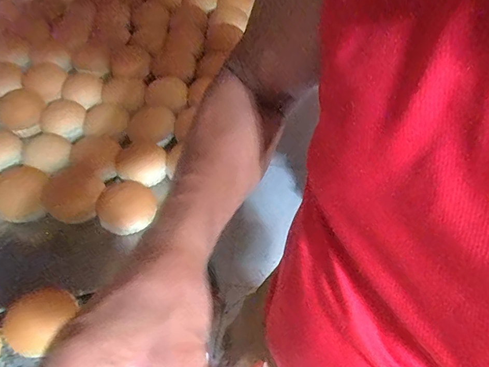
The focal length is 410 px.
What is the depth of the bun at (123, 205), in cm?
69.8
